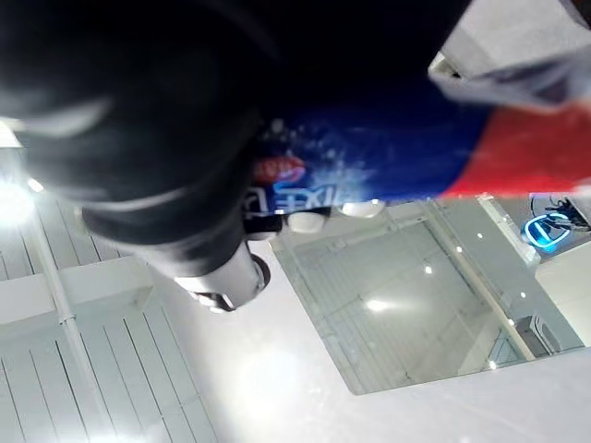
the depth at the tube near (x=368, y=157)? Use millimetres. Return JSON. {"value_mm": 64}
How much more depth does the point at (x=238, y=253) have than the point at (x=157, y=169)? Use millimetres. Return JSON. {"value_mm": 48}
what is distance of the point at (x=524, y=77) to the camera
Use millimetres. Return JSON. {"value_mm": 61}
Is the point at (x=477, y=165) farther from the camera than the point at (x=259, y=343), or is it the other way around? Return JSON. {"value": "point at (x=259, y=343)"}
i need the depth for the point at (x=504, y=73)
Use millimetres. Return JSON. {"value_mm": 82}
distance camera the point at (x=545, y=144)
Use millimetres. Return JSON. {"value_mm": 61}
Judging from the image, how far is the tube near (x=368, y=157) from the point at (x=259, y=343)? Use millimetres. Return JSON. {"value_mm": 1183}
